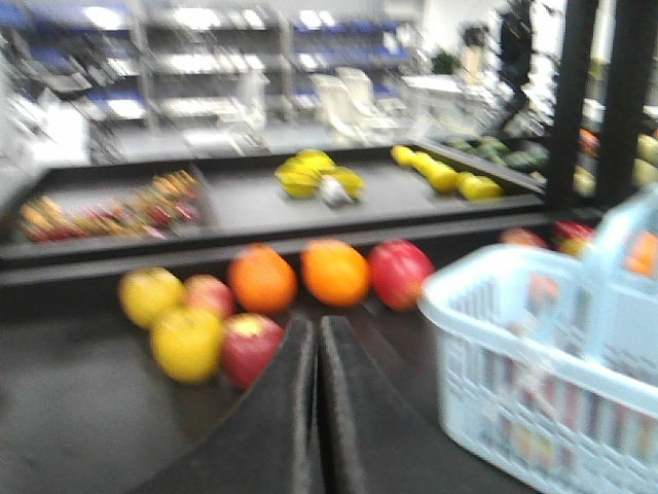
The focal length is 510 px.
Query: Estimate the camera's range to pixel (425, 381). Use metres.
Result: 0.591
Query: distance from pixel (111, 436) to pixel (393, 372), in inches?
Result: 12.3
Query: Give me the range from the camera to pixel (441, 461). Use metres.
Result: 0.065
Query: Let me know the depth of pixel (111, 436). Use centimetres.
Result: 51.6
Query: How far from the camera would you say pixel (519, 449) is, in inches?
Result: 17.2
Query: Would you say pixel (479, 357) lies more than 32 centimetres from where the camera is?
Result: Yes.
